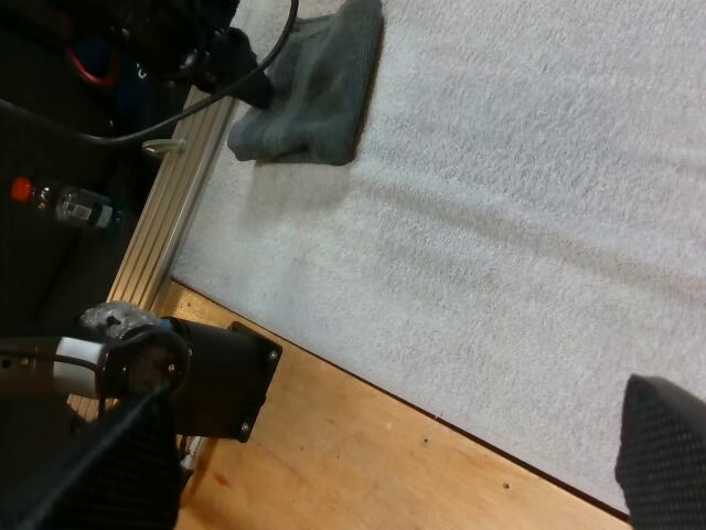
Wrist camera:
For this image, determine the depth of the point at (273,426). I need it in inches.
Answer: 23.5 in
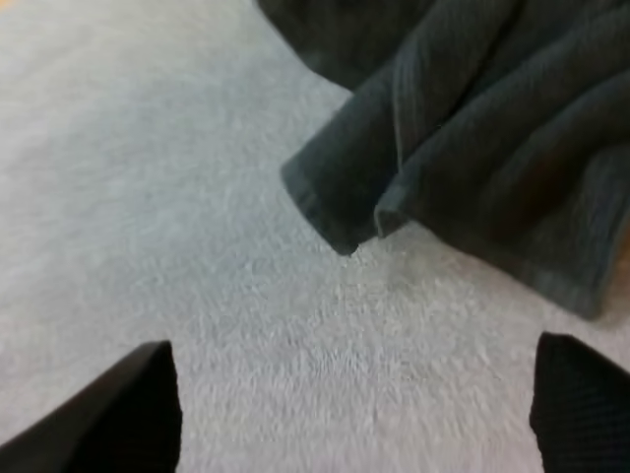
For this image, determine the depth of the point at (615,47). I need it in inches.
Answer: 9.3 in
